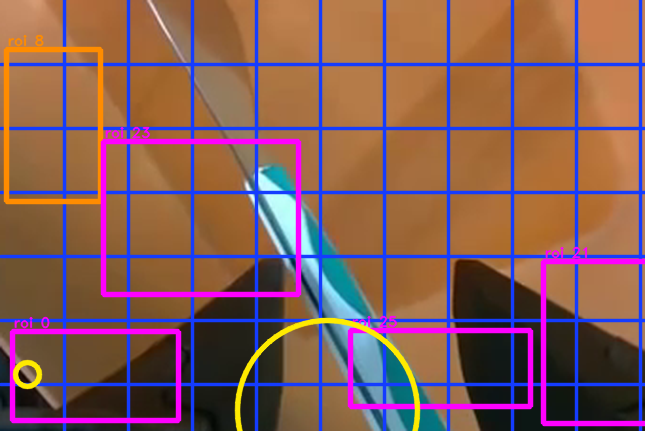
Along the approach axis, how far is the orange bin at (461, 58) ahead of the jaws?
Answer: Close to 5.4 cm.
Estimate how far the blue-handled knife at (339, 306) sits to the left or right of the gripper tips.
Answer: Looks like 0.6 cm to the left.
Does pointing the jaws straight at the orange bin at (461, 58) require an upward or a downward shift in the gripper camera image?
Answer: It's up.
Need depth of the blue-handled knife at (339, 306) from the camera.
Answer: The blue-handled knife at (339, 306) sits about 10.7 cm away.
